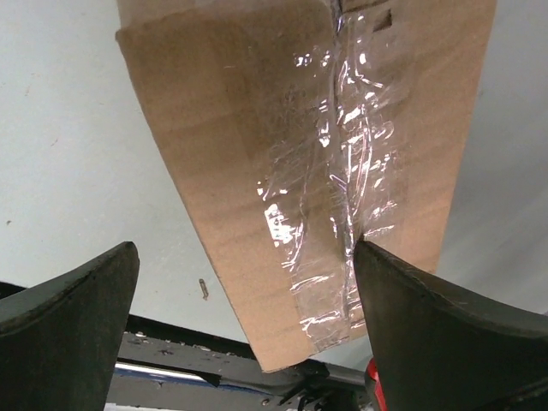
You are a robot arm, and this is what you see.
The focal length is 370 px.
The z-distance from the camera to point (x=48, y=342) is 0.079 m.
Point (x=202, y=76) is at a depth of 0.100 m.
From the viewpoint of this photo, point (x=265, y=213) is 0.130 m away.
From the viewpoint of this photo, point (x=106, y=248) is 0.259 m away.
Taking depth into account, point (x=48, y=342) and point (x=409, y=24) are 0.126 m apart.
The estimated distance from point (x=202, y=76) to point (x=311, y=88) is 0.032 m.
